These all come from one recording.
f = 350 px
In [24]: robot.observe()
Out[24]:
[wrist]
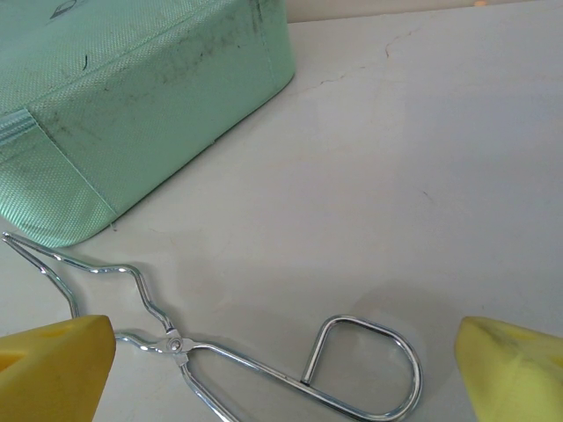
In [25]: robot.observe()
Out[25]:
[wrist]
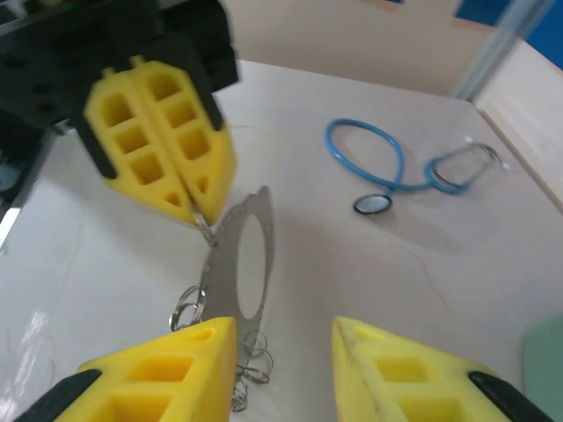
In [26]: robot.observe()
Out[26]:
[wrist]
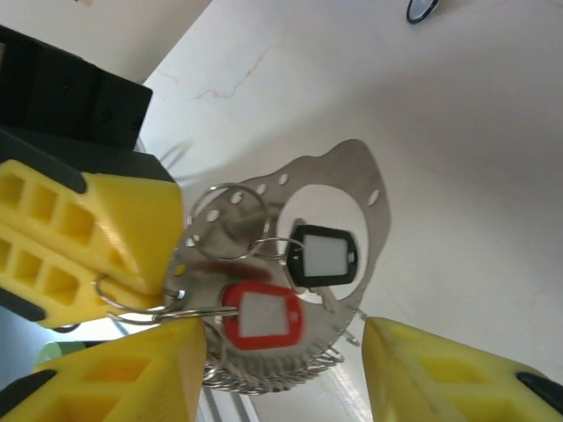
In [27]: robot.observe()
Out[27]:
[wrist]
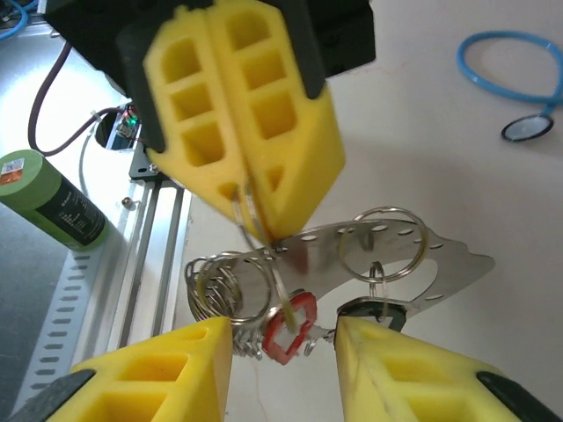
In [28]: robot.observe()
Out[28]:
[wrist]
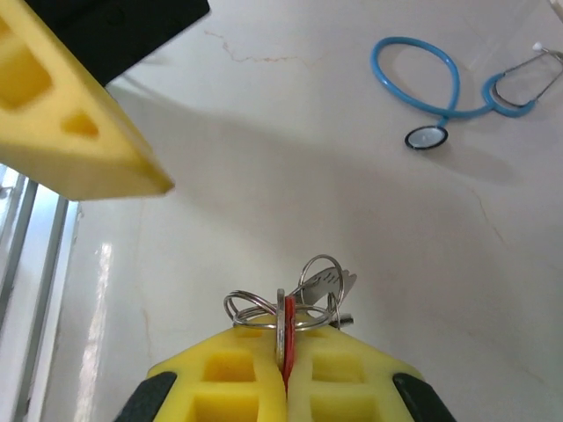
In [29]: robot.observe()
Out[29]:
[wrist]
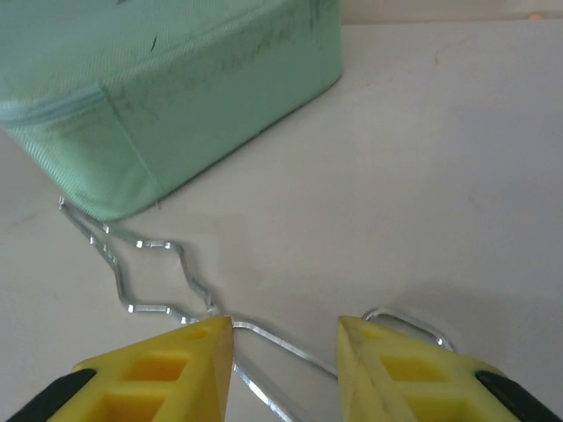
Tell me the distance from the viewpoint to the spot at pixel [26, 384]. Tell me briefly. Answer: Maybe 16.6 cm.
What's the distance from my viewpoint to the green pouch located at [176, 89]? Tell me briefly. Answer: Estimated at 20.0 cm.
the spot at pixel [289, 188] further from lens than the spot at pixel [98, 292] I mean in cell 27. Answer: nope
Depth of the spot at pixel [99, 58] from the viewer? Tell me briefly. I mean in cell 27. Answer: Looks like 11.7 cm.
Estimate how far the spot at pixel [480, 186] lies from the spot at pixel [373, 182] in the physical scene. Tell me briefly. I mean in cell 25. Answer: approx 19.3 cm
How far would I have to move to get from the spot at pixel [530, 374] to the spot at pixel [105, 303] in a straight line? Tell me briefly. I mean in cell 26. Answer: Looks like 10.4 cm.
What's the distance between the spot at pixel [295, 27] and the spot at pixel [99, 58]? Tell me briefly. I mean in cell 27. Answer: 7.3 cm or so.
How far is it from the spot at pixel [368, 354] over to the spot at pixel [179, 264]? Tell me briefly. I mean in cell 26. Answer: roughly 5.7 cm
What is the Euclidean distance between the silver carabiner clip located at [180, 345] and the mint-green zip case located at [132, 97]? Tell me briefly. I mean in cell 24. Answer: About 13.8 cm.
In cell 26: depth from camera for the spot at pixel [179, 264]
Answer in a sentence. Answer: It's roughly 10.0 cm from the lens.
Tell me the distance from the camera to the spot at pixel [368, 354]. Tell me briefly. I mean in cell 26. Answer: Maybe 8.8 cm.
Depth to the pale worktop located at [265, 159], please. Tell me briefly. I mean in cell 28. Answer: Depth: 36.6 cm.
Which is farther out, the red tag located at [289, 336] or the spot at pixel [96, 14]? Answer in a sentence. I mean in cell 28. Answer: It's the spot at pixel [96, 14].
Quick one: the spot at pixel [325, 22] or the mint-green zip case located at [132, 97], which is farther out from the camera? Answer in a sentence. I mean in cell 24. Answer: The spot at pixel [325, 22] is further.
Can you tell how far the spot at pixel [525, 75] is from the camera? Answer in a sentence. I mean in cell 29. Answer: The camera is 26.5 cm from the spot at pixel [525, 75].
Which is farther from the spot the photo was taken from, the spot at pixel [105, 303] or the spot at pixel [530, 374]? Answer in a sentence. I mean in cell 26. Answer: The spot at pixel [105, 303] is more distant.
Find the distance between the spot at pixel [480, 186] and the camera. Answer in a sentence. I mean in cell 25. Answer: Its depth is about 51.7 cm.
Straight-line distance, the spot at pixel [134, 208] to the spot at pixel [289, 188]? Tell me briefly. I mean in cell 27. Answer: About 34.0 cm.
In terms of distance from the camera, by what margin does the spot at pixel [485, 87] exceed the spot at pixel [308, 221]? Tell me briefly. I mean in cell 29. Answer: Estimated 5.8 cm.
